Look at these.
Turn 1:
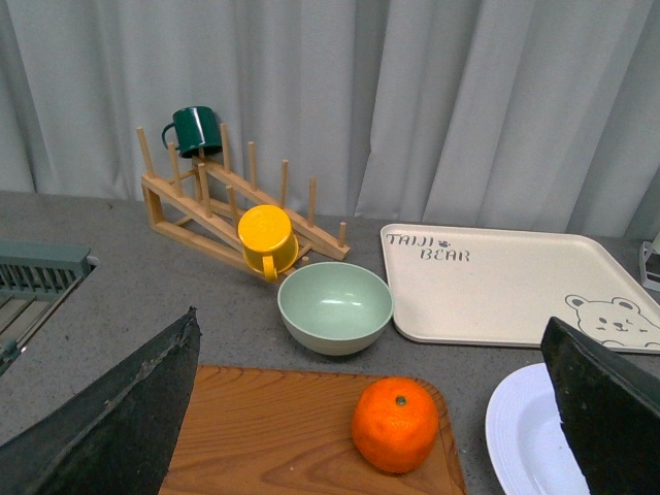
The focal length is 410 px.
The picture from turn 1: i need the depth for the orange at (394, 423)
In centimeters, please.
32.8 cm
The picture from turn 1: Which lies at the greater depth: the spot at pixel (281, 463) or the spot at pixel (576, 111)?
the spot at pixel (576, 111)
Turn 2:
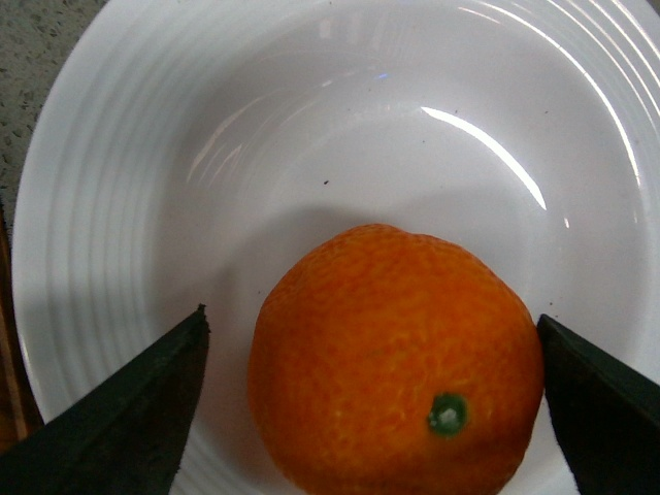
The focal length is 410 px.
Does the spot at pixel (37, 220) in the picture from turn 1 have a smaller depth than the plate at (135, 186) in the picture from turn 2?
no
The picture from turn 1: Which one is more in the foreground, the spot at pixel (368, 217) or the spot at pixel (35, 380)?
the spot at pixel (35, 380)
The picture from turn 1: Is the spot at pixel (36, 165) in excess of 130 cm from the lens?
no
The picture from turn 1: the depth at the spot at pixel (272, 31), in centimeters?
59.5 cm
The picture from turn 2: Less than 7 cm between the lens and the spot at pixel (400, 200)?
no
